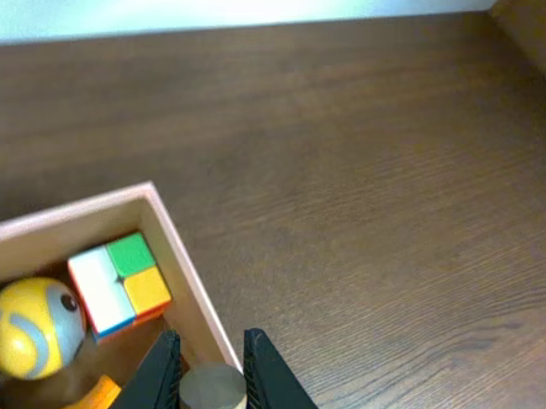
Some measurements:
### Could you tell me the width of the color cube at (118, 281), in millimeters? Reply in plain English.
To fit around the color cube at (118, 281), the fingers should spread 49 mm.

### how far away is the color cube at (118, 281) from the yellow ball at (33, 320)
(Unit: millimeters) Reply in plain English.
The distance from the yellow ball at (33, 320) to the color cube at (118, 281) is 53 mm.

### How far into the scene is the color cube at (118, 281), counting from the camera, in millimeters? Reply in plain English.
The distance from the camera to the color cube at (118, 281) is 252 mm.

